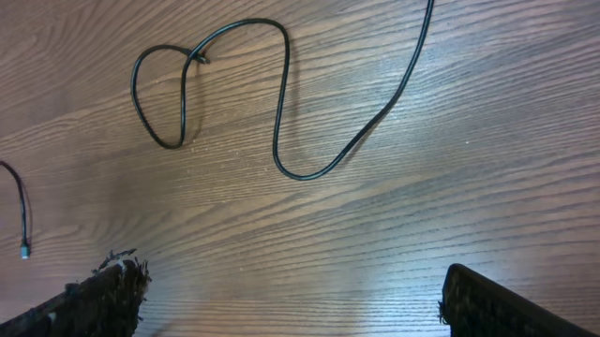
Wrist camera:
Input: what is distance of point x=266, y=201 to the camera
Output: roughly 0.337 m
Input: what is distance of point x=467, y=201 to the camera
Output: roughly 0.266 m
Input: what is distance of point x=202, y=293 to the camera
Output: roughly 0.387 m
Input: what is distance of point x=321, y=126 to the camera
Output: roughly 0.304 m
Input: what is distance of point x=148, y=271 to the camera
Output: roughly 0.417 m
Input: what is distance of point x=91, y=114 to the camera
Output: roughly 0.417 m
